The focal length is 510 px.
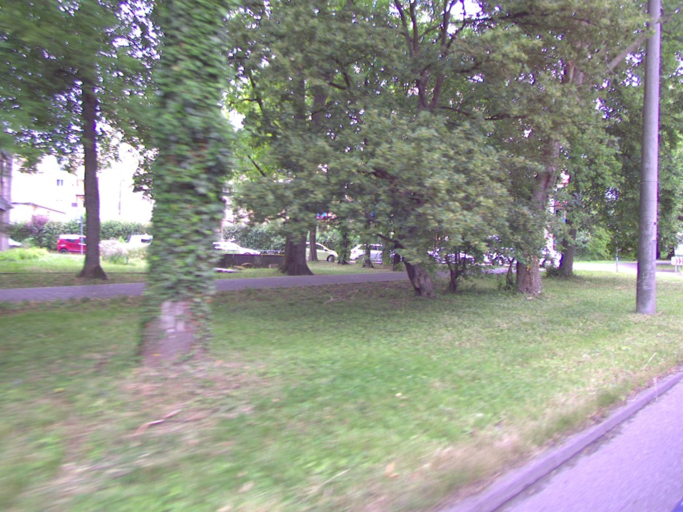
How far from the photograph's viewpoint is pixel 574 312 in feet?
36.9

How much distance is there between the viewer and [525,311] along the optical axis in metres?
11.3

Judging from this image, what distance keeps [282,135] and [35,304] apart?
5.79 metres

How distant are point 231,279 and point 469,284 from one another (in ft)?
27.7

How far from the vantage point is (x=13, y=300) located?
9558 millimetres

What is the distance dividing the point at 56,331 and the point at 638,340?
8492 millimetres

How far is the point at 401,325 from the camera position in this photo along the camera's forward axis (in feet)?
29.7

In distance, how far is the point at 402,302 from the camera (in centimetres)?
1277

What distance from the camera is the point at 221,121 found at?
4616mm

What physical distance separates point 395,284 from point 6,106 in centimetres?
1379

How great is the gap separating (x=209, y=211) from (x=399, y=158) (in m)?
3.68

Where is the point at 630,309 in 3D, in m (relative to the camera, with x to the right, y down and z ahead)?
(6.13, 1.09, 11.53)

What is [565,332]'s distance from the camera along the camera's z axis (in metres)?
8.74

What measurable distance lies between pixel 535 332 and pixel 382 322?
249 cm

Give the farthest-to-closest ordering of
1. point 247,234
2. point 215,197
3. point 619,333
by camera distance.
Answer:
point 247,234 > point 619,333 > point 215,197

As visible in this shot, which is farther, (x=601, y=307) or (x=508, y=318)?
(x=601, y=307)

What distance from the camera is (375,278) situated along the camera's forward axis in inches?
722

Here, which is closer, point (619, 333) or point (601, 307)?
point (619, 333)

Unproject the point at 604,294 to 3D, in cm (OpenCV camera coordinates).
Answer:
(735, 102, 1512)

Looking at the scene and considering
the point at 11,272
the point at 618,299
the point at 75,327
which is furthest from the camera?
the point at 11,272

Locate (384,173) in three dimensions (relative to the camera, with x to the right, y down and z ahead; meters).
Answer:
(0.74, -1.39, 9.01)

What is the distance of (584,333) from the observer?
27.9 ft

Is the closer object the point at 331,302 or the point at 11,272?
the point at 331,302
